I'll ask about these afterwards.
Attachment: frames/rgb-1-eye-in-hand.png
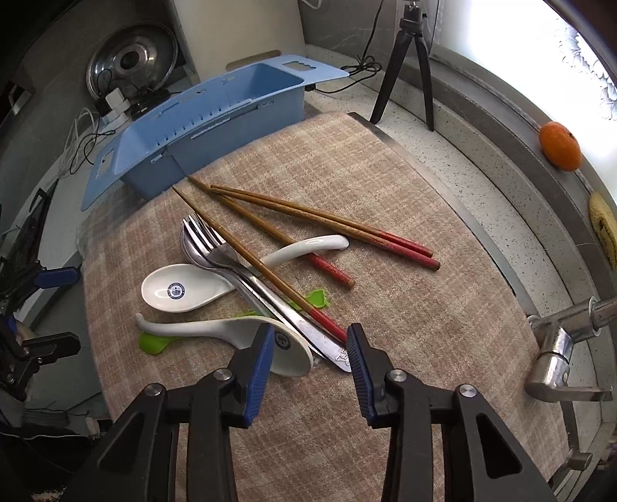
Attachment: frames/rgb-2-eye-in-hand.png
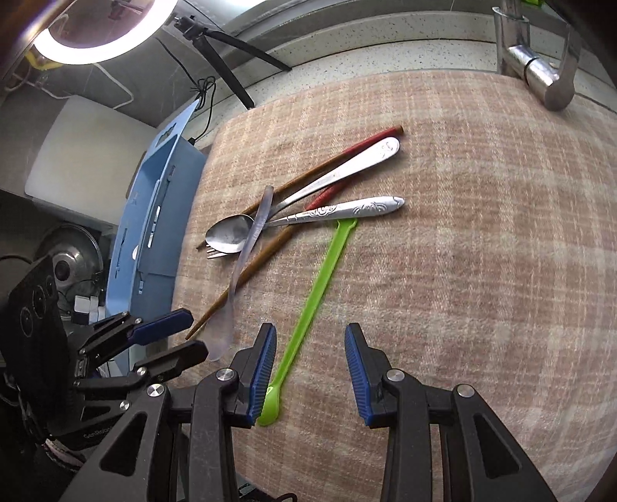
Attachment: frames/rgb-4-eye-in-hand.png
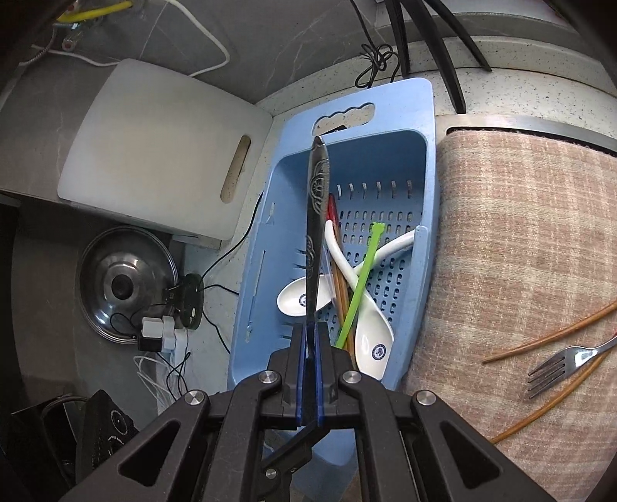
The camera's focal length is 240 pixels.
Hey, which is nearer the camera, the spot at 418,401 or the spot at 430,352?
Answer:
the spot at 418,401
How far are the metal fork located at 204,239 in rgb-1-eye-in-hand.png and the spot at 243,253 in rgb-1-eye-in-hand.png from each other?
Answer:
roughly 1.5 inches
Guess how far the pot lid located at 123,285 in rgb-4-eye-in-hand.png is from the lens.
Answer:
roughly 17.3 inches
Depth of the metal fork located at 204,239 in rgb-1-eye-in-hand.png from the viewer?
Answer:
roughly 7.0 inches
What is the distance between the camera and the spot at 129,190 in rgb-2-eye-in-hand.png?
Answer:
roughly 17.5 inches
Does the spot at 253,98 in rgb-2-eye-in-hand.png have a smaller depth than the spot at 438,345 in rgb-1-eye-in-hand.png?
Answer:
no
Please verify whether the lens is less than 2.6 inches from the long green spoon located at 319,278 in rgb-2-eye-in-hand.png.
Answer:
no
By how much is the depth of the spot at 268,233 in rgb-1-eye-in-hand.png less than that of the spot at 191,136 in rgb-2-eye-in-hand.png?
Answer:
8.1 inches
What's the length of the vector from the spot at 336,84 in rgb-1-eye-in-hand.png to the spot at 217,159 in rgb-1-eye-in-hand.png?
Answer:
roughly 11.9 inches
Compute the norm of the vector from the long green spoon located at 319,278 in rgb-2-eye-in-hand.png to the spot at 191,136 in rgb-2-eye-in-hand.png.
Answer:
roughly 18.0 inches
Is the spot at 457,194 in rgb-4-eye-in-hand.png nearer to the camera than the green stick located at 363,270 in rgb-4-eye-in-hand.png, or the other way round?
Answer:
the spot at 457,194 in rgb-4-eye-in-hand.png
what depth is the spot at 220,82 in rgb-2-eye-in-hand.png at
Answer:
roughly 12.9 inches
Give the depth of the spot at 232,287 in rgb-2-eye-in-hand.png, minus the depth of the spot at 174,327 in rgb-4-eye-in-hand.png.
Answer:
-12.7 inches
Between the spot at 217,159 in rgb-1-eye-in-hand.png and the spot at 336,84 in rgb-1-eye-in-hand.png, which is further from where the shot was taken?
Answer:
the spot at 336,84 in rgb-1-eye-in-hand.png
